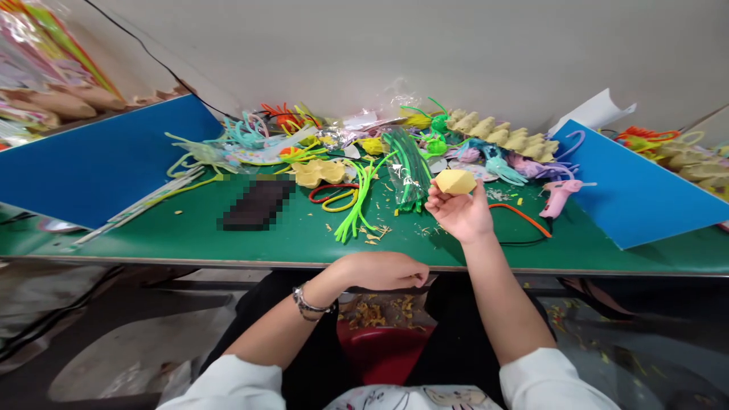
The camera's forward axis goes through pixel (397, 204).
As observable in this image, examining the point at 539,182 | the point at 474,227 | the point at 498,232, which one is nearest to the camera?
the point at 474,227

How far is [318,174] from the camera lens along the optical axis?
15.87 inches

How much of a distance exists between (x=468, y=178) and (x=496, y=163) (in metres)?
0.311

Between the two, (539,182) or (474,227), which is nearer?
(474,227)

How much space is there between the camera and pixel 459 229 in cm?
26.1

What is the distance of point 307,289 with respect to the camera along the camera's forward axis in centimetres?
19.8

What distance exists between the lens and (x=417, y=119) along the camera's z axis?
0.549 m

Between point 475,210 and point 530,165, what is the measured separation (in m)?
0.339

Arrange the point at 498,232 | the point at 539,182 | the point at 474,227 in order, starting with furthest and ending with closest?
the point at 539,182, the point at 498,232, the point at 474,227

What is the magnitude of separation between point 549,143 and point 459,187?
44.5cm

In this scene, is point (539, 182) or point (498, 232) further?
point (539, 182)

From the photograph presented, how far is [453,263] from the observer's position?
11.96 inches

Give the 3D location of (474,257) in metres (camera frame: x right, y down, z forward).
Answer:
(0.107, 0.097, 0.256)

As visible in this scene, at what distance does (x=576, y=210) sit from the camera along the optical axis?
1.385ft

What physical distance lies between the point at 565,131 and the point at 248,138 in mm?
820

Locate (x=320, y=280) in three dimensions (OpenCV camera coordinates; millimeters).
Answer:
(-82, 108, 198)

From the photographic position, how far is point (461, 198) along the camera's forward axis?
0.265 meters

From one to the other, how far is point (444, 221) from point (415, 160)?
0.219 m

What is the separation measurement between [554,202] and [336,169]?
1.552 ft

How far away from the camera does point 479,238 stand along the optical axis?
0.246 meters

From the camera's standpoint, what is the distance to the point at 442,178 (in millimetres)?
228

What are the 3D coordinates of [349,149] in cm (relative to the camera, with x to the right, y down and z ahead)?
(-12.6, -19.2, 49.4)
